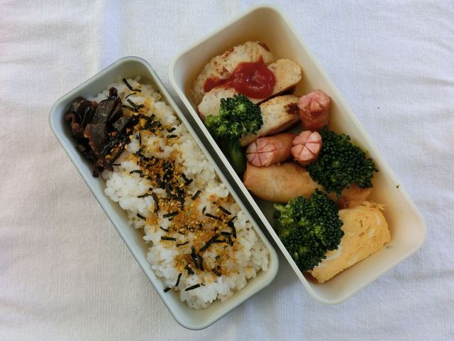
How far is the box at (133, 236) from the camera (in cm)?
22.7
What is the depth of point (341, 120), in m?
0.199
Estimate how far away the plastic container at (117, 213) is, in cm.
22.7
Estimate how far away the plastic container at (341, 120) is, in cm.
22.5
